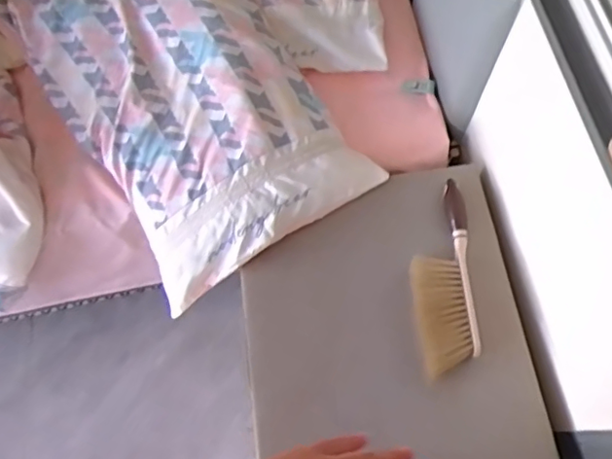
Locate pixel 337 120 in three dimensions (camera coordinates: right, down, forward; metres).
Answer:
(0.050, -0.173, 0.879)

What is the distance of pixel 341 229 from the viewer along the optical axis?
0.826 m

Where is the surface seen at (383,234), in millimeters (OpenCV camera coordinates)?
(113, 7, 815)

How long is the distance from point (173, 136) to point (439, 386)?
1.707 ft

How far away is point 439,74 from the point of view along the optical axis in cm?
90.2

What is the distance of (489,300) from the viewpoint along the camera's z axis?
794 mm

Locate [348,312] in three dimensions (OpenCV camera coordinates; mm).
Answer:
(60, 113, 788)

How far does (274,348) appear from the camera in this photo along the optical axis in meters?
0.770

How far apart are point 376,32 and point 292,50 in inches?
5.54

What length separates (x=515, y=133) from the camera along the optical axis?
0.882m

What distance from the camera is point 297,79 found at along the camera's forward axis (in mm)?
872

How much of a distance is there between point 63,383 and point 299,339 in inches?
22.95

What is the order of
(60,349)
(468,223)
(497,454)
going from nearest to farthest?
(497,454) → (468,223) → (60,349)

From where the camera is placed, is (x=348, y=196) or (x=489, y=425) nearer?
(x=489, y=425)

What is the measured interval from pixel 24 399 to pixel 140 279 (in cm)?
31.3

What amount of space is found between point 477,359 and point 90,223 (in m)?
0.599

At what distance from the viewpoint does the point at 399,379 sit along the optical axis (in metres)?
0.762

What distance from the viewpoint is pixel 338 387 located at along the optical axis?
76.4 cm

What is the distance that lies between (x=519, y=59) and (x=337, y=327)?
0.476 m

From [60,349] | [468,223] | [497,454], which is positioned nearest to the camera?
[497,454]

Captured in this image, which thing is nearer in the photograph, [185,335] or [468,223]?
[468,223]

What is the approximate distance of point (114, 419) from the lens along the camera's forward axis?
1137mm

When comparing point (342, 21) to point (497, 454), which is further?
point (342, 21)
